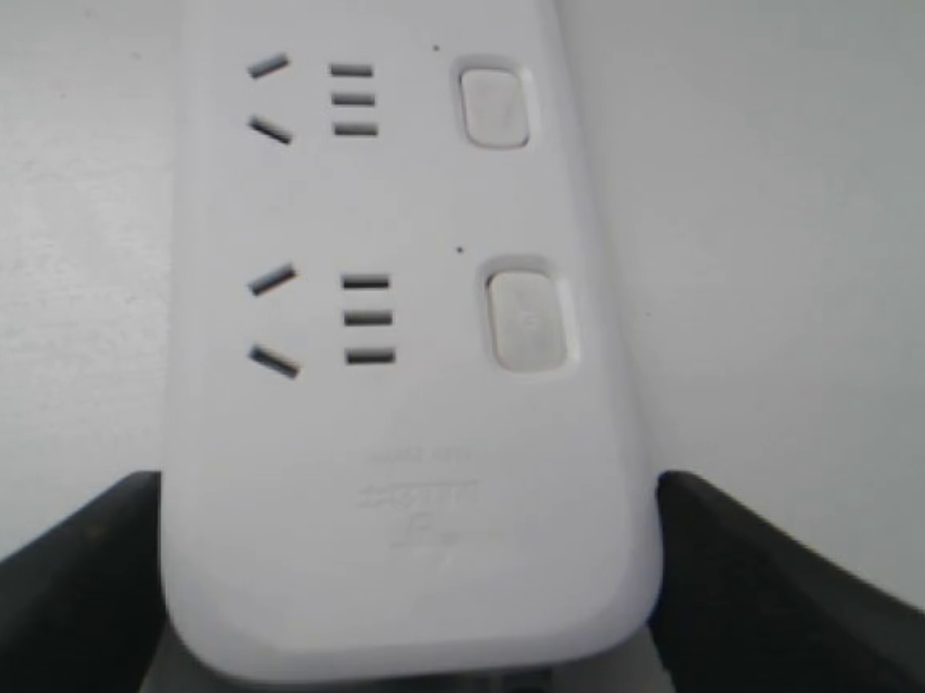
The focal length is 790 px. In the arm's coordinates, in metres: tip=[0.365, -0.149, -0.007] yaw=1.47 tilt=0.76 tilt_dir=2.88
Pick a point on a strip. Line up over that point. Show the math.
Strip: at (396, 402)
Where the gripper would land: (418, 561)
Gap right in the image ≈ -0.004 m
Gap up in the image ≈ 0.022 m
Image right, in the arm's axes = (cos(yaw), sin(yaw)) = (cos(1.47), sin(1.47)) = (0.101, 0.995)
Image up, in the arm's axes = (-sin(yaw), cos(yaw)) = (-0.995, 0.101)
Move = gap right × image right + gap up × image up = -0.004 × (0.101, 0.995) + 0.022 × (-0.995, 0.101) = (-0.022, -0.002) m
Target = tip + move = (0.365, -0.149) + (-0.022, -0.002) = (0.343, -0.151) m
Length of the move = √((-0.022)² + (-0.002)²) = 0.022 m
Lined up to begin with (within 0.02 m)? 0.022 ≥ 0.02, so no
